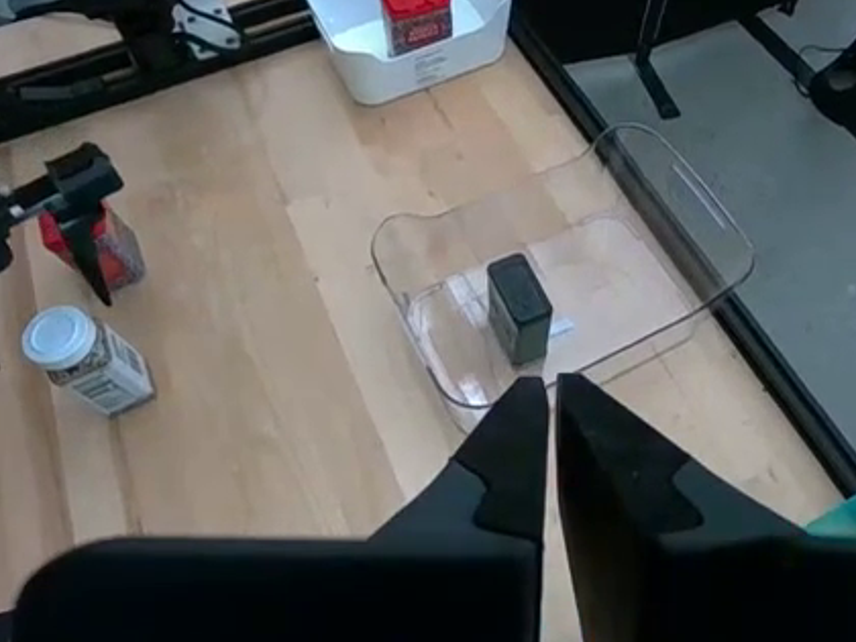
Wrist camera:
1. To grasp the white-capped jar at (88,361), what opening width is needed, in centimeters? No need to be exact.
5
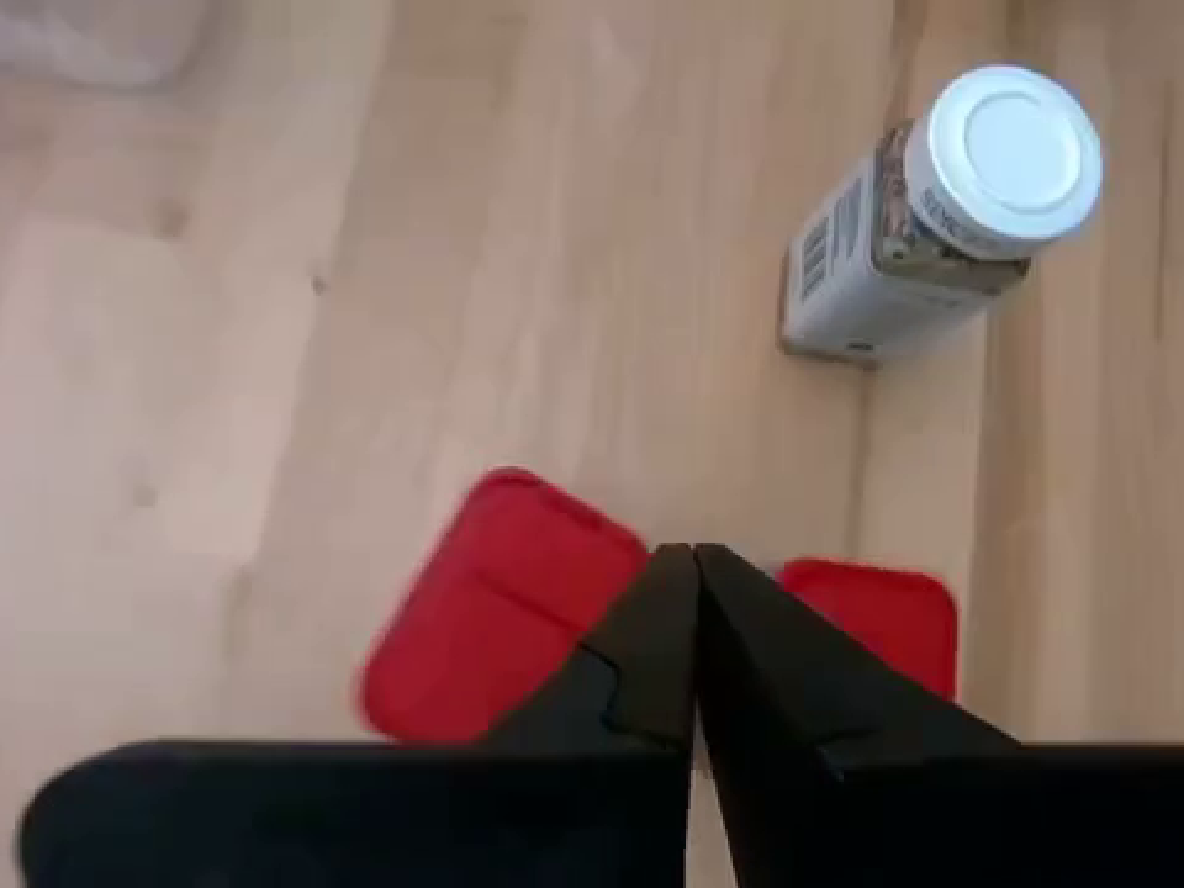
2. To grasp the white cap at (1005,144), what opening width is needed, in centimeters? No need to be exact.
5
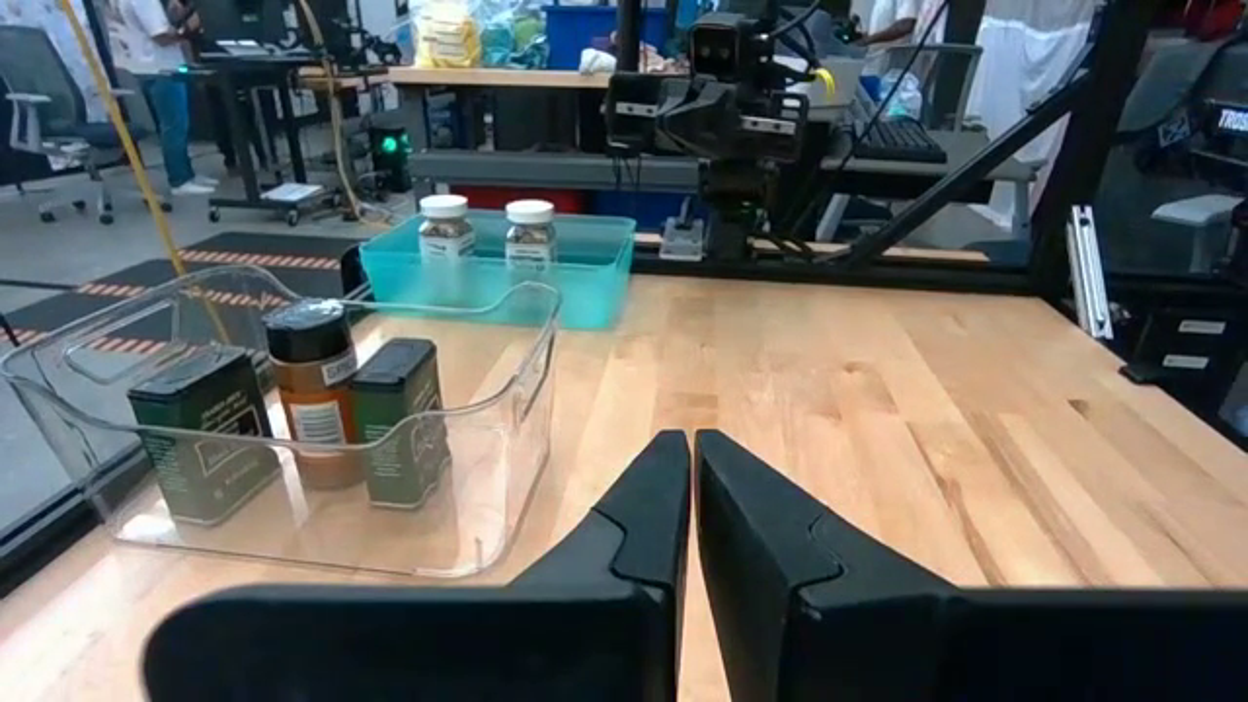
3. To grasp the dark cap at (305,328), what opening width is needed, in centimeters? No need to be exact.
4
